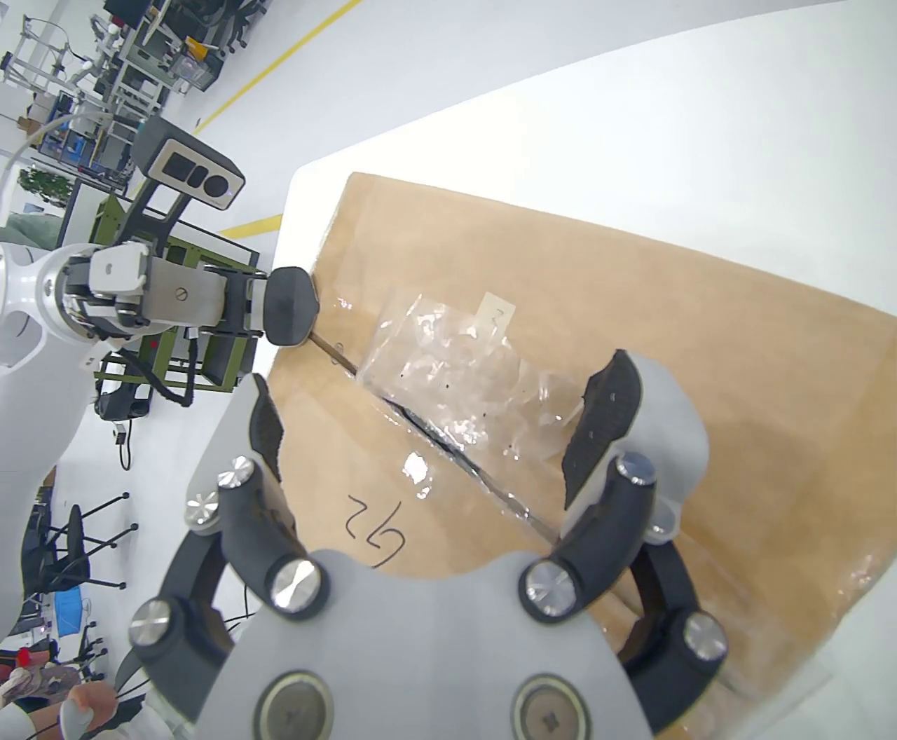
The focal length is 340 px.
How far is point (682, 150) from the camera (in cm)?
25.3
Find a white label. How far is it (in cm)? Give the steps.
Position in the image: (493, 314)
Edges: (488, 329), (501, 299)
Span in pixels = √((501 − 488)² + (329 − 299)²) = 33 px
Physical span ≈ 1.5 cm
Distance from the camera = focal length × physical span ÷ span in pixels = 340 × 1.5 ÷ 33 = 15.5 cm
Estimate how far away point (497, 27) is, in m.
1.234
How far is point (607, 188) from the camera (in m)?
0.286
